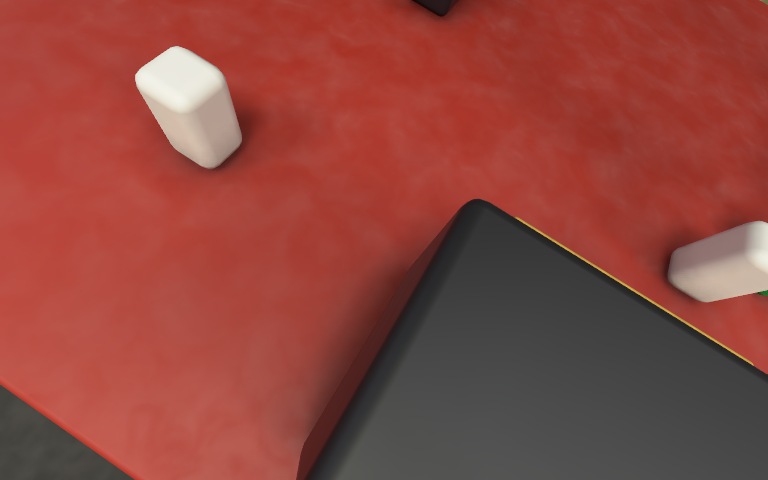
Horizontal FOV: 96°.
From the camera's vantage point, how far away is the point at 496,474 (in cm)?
14.2

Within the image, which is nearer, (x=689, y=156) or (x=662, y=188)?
(x=662, y=188)

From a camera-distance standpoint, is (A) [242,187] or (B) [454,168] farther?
(B) [454,168]

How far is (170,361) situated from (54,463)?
88.8 centimetres

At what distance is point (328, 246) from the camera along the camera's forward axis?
31.4cm

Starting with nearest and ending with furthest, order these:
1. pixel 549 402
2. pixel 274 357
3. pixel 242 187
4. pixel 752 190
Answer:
pixel 549 402 → pixel 274 357 → pixel 242 187 → pixel 752 190

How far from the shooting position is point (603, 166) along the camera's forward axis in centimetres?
41.7

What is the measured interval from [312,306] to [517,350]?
0.177m

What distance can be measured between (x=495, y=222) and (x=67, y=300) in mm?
311

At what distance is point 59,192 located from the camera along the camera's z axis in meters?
0.288

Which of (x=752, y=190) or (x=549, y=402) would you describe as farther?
(x=752, y=190)

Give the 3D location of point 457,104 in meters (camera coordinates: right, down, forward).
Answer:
(0.087, -0.161, 0.411)

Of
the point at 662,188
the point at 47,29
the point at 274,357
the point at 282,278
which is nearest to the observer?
the point at 274,357

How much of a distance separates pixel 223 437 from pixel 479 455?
0.627 ft

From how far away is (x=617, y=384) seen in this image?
167 millimetres

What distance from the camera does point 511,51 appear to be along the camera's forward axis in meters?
0.466

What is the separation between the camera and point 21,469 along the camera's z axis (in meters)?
0.767

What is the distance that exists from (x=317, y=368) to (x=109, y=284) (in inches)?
6.85

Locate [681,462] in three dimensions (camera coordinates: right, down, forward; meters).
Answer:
(0.136, 0.102, 0.158)

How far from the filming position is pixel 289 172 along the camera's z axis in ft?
1.098

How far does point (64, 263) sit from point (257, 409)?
7.41 inches

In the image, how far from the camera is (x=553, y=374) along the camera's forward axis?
163 mm

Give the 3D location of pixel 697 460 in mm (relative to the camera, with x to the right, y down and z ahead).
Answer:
(145, 102, 160)
